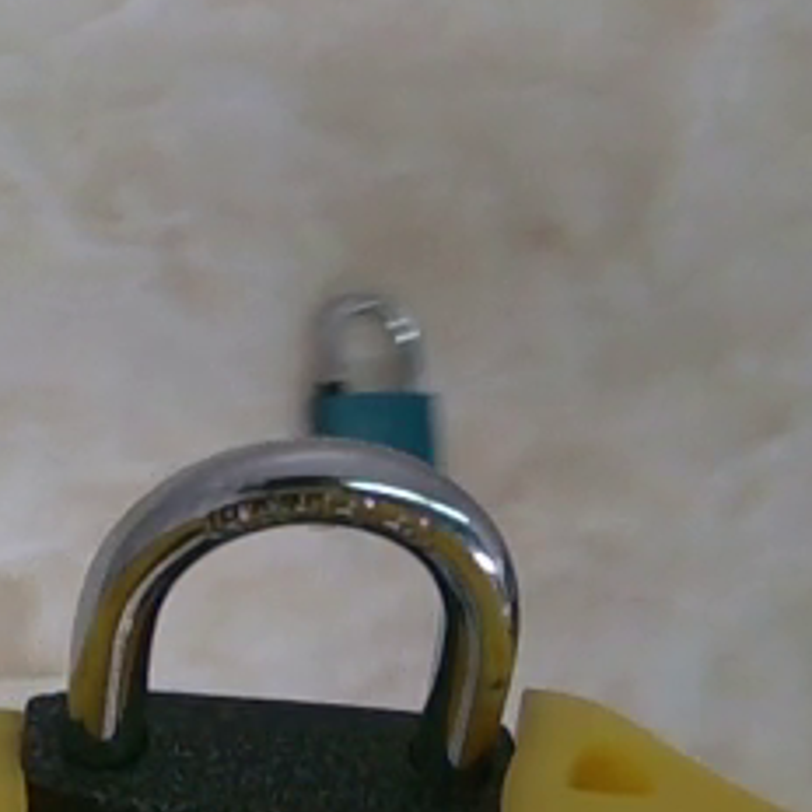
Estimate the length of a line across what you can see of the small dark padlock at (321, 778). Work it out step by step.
True span ≈ 2.9 cm
Opposite edges: (26, 778), (502, 778)
Span in pixels = 502 - 26 = 476 px
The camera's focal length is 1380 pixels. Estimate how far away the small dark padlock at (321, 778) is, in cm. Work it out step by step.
Depth = focal length * true span / span in pixels = 1380 * 2.9 / 476 = 8.4 cm
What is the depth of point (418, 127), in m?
0.41
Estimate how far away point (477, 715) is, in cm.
8.4
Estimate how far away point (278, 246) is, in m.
0.37
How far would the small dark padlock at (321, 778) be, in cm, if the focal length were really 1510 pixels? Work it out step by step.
Depth = focal length * true span / span in pixels = 1510 * 2.9 / 476 = 9.2 cm
